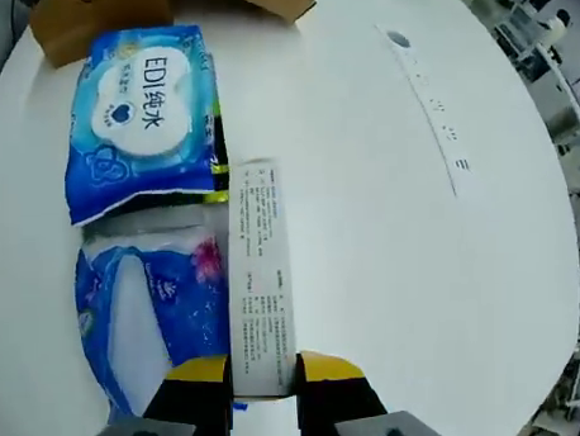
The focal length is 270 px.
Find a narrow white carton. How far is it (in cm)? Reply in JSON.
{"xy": [261, 317], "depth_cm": 11.0}
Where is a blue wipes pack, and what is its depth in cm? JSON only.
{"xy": [143, 121], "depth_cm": 15.6}
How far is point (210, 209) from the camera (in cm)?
19.5
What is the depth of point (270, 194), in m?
0.14
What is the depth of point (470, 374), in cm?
20.7
